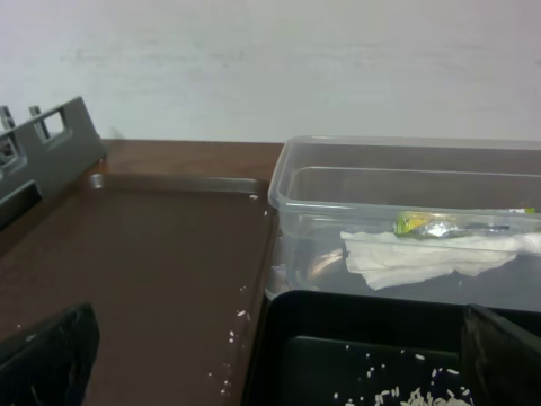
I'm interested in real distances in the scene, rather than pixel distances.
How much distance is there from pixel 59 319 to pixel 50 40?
26.11 inches

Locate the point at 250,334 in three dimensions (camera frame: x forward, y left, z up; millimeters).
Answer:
(285, 15, -102)

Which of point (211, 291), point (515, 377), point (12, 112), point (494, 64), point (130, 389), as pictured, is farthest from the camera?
point (12, 112)

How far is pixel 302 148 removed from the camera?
1.195ft

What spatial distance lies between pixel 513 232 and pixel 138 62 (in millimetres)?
566

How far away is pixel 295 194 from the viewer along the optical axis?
1.288 ft

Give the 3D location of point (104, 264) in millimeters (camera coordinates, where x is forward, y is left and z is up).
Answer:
(366, 166, -61)

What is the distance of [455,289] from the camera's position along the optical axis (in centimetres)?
31.4

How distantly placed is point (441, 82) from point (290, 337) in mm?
443

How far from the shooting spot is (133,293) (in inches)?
13.00

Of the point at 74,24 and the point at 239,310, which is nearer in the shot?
the point at 239,310

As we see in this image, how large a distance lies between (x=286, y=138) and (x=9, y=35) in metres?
0.485

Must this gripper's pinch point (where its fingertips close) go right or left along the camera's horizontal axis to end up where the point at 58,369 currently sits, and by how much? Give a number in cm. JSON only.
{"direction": "left", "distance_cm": 4.8}

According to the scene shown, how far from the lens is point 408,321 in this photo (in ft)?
0.872

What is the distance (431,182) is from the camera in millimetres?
372

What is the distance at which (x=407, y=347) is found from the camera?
0.272 metres

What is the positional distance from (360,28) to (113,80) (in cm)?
40.4

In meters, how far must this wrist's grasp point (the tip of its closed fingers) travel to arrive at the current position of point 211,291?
0.245

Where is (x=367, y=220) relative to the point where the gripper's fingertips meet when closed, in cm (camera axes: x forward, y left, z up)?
(19.5, -7.7, 2.1)

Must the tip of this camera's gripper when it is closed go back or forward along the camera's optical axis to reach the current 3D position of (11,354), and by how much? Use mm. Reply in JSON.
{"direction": "back", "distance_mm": 28}

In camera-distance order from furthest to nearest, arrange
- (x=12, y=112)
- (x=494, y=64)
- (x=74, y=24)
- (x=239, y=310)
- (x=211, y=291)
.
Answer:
1. (x=12, y=112)
2. (x=74, y=24)
3. (x=494, y=64)
4. (x=211, y=291)
5. (x=239, y=310)

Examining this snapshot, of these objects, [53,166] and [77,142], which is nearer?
[53,166]

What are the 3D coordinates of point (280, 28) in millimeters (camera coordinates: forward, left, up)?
(529, -14, 253)

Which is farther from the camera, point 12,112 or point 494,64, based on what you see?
point 12,112

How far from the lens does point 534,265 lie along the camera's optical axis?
1.093 ft

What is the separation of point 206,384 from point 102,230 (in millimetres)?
240

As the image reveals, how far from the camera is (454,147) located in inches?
13.92
